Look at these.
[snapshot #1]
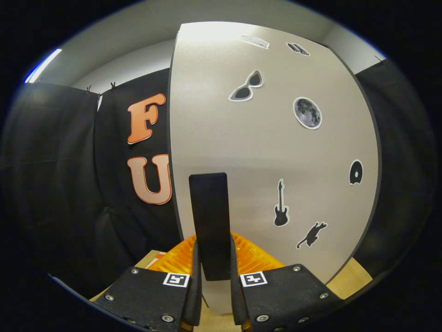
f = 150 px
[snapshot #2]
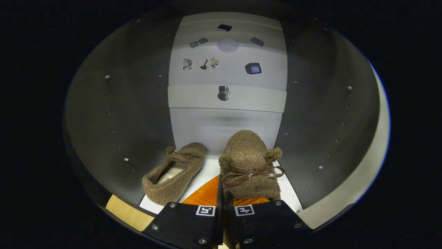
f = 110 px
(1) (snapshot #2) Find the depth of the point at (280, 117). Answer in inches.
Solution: The depth is 11.1 inches.
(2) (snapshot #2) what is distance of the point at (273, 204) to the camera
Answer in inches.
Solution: Roughly 2.4 inches.
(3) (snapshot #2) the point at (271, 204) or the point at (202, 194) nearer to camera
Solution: The point at (271, 204) sits closer.
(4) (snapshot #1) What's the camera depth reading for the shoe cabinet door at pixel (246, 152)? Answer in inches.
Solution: It's about 5.8 inches away.
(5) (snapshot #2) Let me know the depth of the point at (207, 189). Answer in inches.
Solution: Estimated at 4.1 inches.
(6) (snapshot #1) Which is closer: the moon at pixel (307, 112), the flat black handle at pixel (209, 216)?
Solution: Going with the flat black handle.
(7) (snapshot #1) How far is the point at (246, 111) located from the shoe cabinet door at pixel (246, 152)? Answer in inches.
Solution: About 2.0 inches, straight-line.
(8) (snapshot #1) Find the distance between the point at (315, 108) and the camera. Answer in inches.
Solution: The point at (315, 108) sits about 5.7 inches away.
